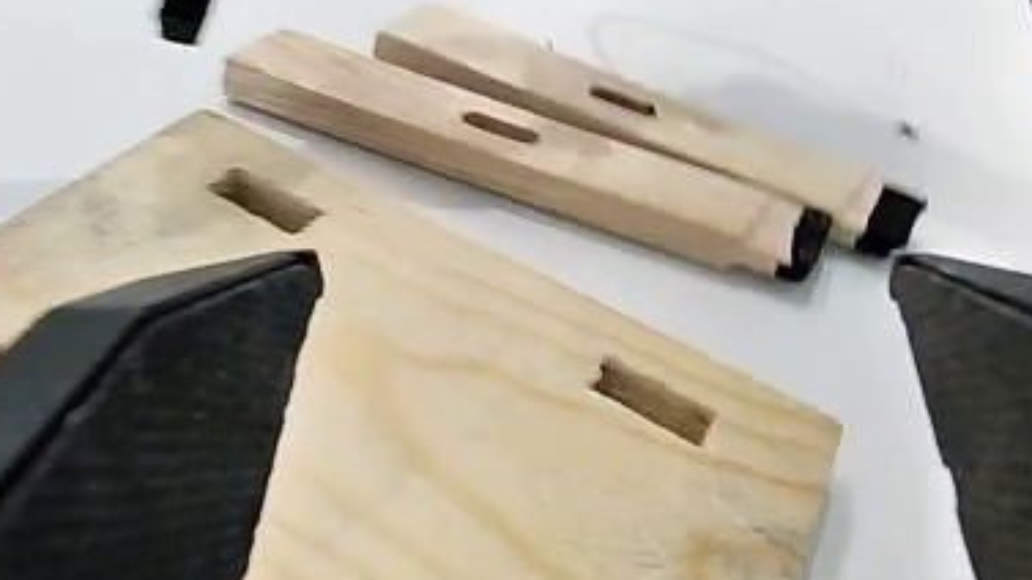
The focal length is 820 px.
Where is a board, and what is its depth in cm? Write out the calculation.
Location: (447, 45)
Endpoints: (397, 22), (911, 228)
Span in pixels = sqrt((911 - 397)^2 + (228 - 22)^2) = 554 px
Actual span ≈ 23.5 cm
Distance = focal length * actual span / span in pixels = 820 * 23.5 / 554 = 34.8 cm
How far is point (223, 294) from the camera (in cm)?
7.8
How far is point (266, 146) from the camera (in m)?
0.284
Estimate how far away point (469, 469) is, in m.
0.207
